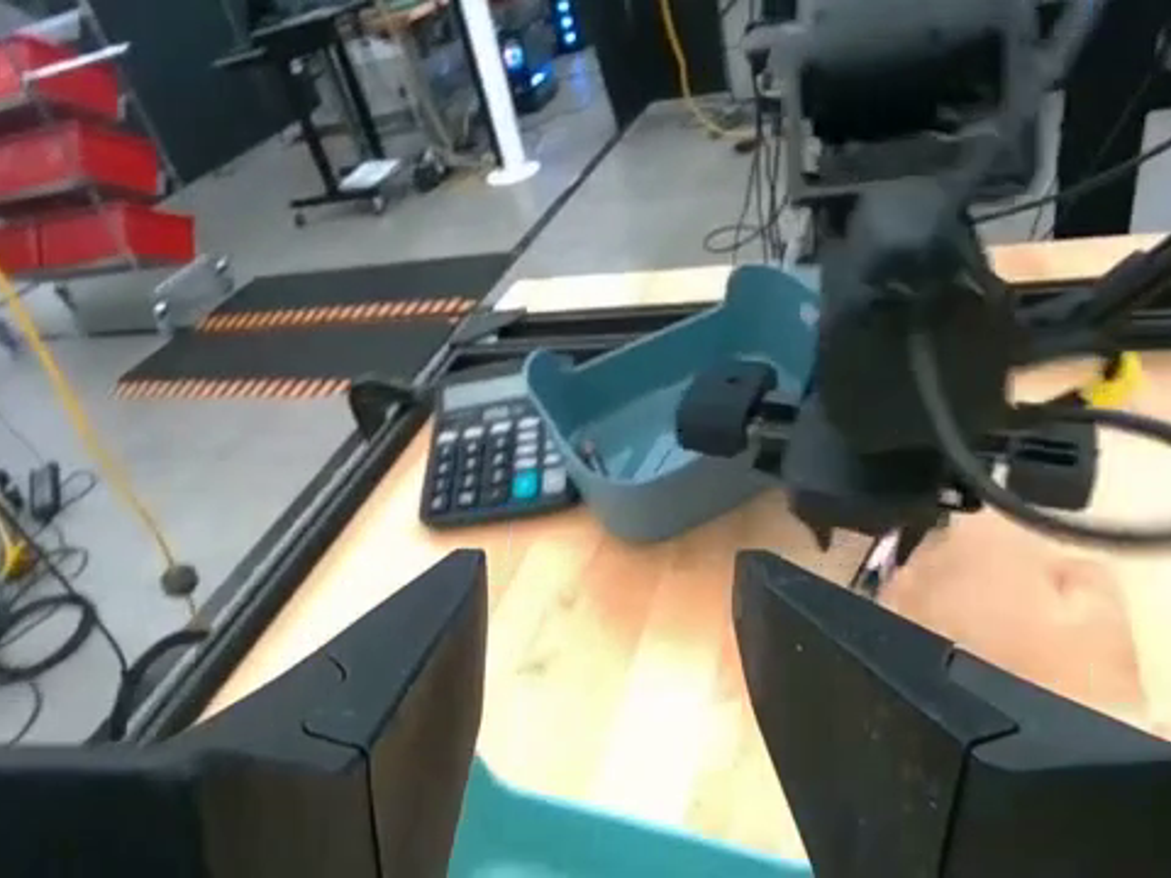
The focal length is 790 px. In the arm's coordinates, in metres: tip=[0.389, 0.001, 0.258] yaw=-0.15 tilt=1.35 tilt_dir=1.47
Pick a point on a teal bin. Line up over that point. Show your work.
Teal bin: pixel (533, 837)
Spot straight below the gripper: below the picture
Gap right in the picture: about -0.076 m
Gap up in the picture: about 0.107 m
Picture right, in the arm's axes = (cos(yaw), sin(yaw)) = (cos(-0.15), sin(-0.15)) = (0.989, -0.149)
Picture up, in the arm's axes = (-sin(yaw), cos(yaw)) = (0.149, 0.989)
Move = gap right * picture right + gap up * picture up = -0.076 * (0.989, -0.149) + 0.107 * (0.149, 0.989) = (-0.059, 0.117) m
Target = tip + move = (0.389, 0.001) + (-0.059, 0.117) = (0.330, 0.118) m
Distance to move = sqrt((-0.059)^2 + 0.117^2) = 0.131 m
Lined up before moving (within 0.02 m)? 0.131 >= 0.02, so no
